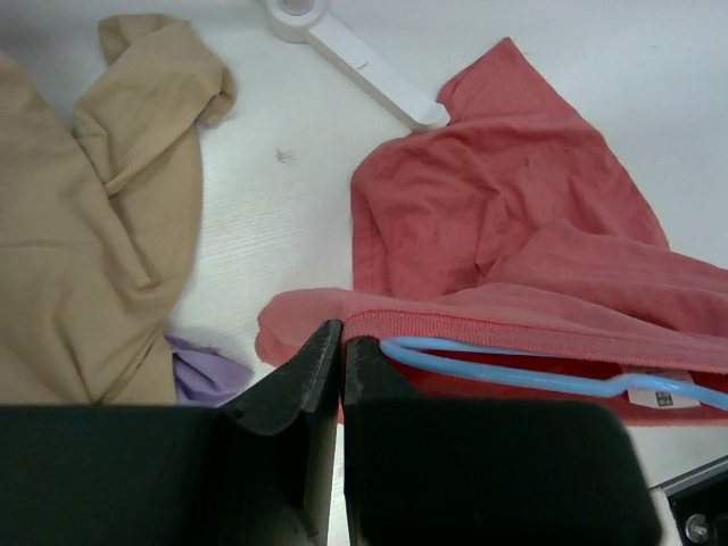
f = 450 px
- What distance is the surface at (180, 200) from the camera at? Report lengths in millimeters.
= 406
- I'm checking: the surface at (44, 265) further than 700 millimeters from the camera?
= No
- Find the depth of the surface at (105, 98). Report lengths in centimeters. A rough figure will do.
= 37
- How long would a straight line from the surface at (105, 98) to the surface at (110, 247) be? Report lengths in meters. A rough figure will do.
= 0.13
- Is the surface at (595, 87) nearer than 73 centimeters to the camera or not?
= Yes
